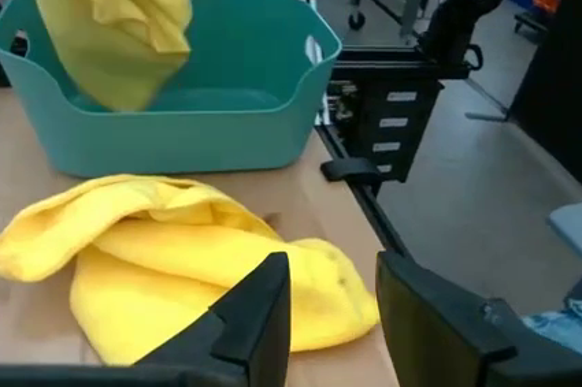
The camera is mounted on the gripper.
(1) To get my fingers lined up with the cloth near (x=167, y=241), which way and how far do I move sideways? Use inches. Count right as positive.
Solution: -3.6
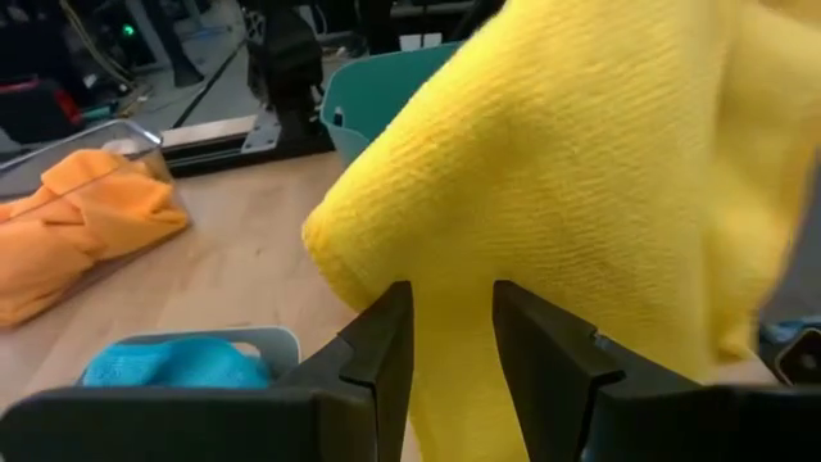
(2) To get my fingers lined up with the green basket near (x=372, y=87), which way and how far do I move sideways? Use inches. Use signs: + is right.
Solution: -2.4
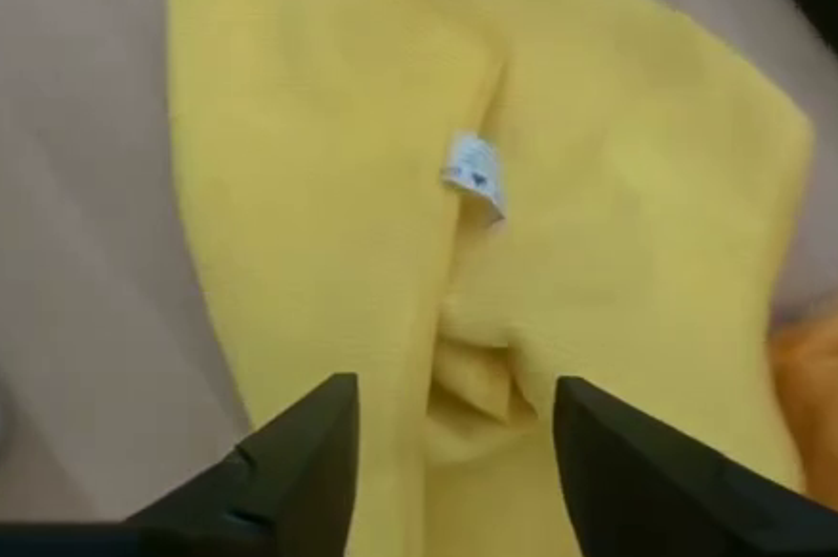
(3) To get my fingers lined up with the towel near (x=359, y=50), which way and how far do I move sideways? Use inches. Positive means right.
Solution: -1.0
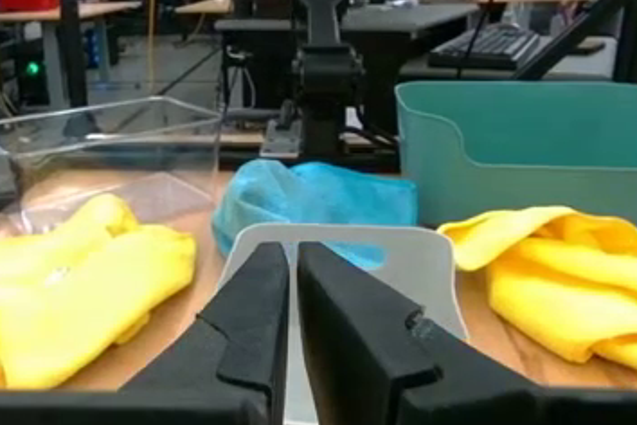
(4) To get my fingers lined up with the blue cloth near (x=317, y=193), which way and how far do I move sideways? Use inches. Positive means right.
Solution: 2.4
